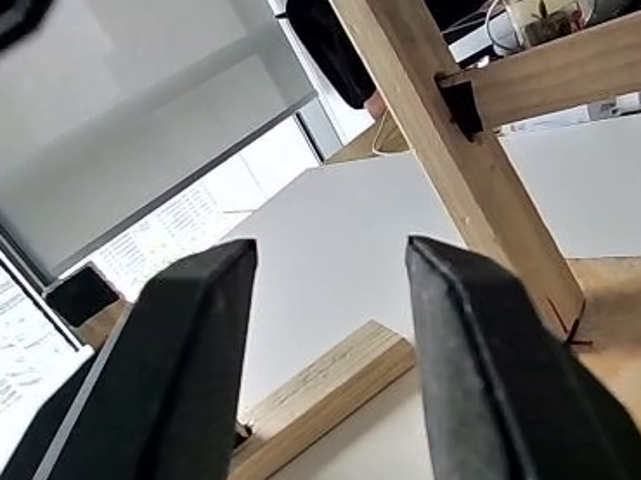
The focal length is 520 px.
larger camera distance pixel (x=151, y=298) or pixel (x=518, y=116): pixel (x=518, y=116)
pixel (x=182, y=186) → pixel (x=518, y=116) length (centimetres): 163.1
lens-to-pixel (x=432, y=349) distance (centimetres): 8.2
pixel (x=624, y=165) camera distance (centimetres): 36.7
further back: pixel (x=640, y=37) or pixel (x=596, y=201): pixel (x=596, y=201)
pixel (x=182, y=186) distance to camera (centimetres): 173.3
